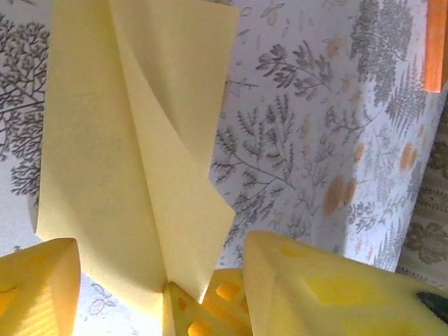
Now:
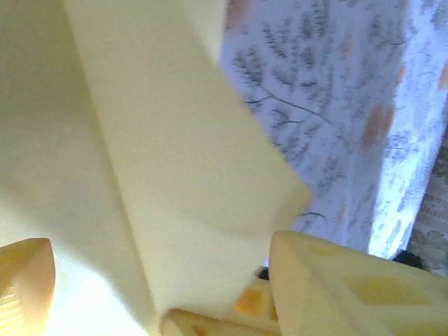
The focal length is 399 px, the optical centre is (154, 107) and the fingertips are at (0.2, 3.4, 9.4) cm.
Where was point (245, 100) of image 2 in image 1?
[221, 163]
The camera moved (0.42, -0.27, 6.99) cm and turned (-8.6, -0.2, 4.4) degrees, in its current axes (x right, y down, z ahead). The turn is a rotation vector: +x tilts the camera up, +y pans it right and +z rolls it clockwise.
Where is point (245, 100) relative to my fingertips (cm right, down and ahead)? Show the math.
Match in image 1: (221, 163)
Lens distortion: small
Corrected for the turn = (221, 163) rotated by (8.6, 0.2, -4.4) degrees = (224, 98)
Disparity in x = 224 - 245 = -21 px
Pixels from centre = 224 - 154 = 70 px
Depth = (focal length · move right - pixels from centre · move ahead) / disparity = (399 · 0.42 - 70 · 6.99) / (-21) = (167.58 - 489.3) / (-21) = -321.72 / (-21) = 15.3 cm
Right of the camera = (x - centre x) · depth / focal length = (245 - 154) · 15.3 / 399 = 3.5 cm
Down from the camera = (y - centre y) · depth / focal length = (100 - 107) · 15.3 / 399 = -0.3 cm
Offset = (right, down, depth) - fingertips = (3.5, -0.3, 15.3) - (0.2, 3.4, 9.4) = (3.3, -3.7, 5.9) cm
Between the fingers? no
